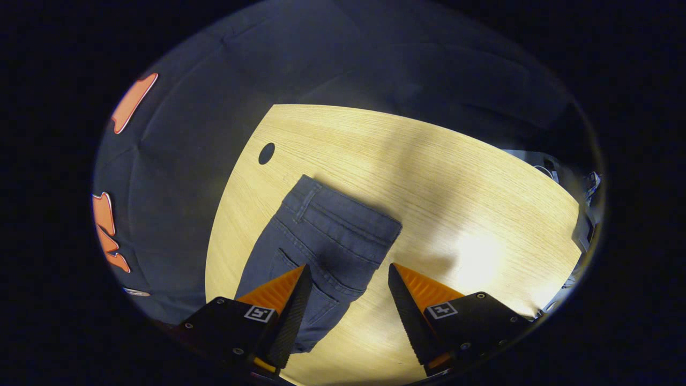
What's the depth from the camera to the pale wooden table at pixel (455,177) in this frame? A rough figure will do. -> Roughly 16cm
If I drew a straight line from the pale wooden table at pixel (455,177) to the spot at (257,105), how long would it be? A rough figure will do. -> Roughly 50cm
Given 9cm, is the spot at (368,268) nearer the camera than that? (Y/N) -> N
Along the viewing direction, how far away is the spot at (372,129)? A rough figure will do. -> Roughly 23cm
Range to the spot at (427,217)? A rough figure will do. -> Roughly 17cm
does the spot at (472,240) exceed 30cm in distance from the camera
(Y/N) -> N
